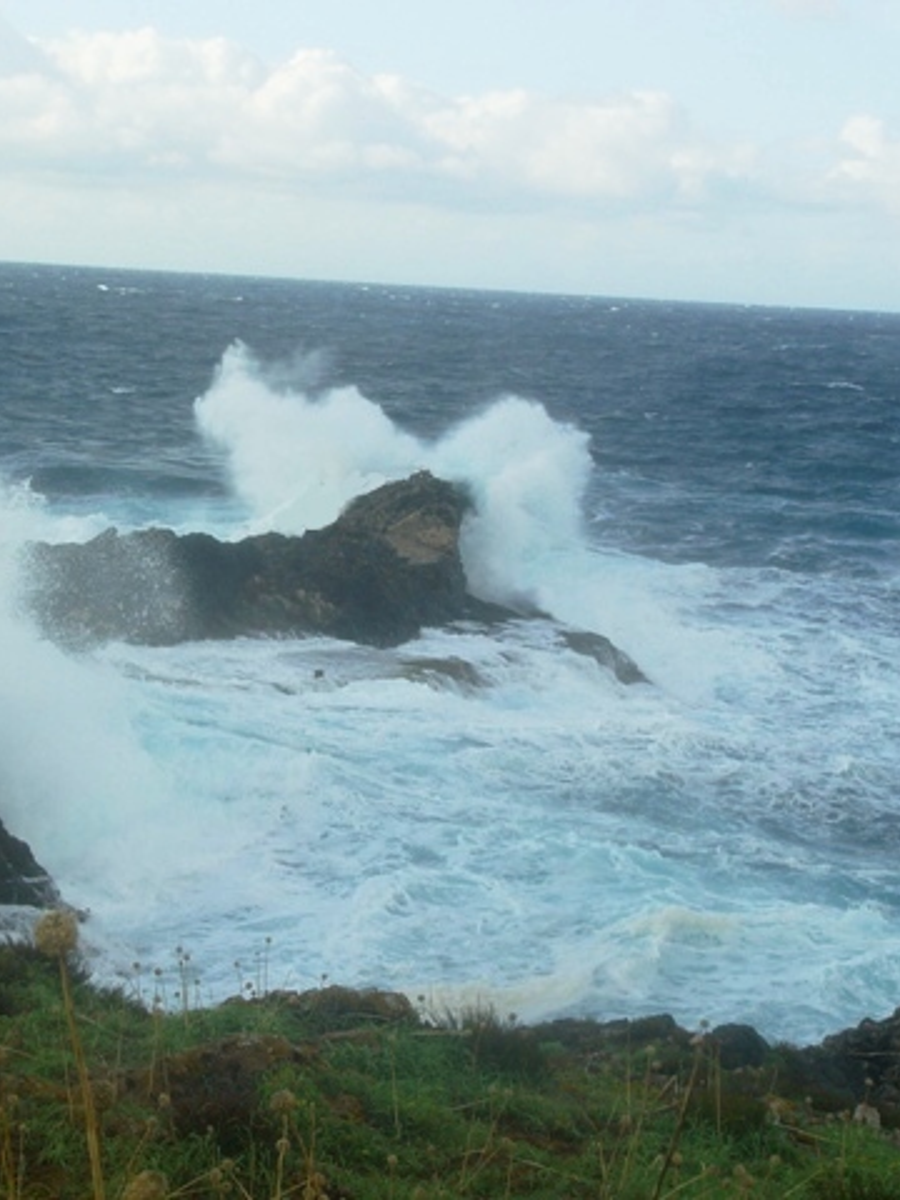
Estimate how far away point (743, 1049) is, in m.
9.250
